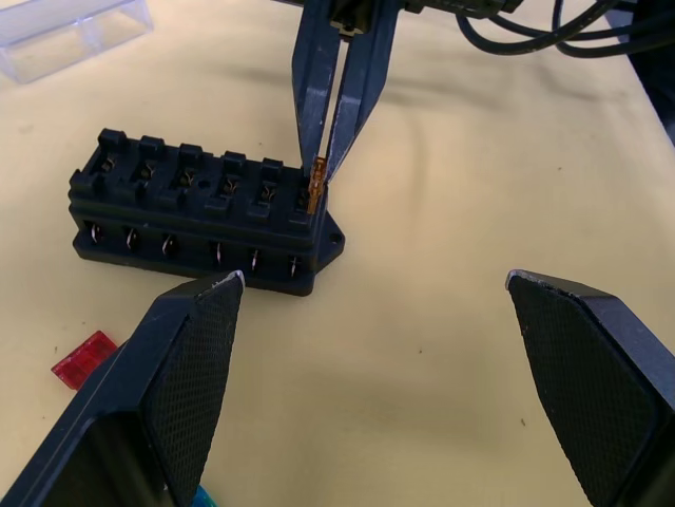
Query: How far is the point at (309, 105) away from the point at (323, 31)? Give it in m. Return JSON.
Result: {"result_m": 0.028}
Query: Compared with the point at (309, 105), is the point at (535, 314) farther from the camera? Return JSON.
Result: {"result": false}
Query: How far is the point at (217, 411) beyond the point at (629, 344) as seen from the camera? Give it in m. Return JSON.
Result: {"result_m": 0.020}
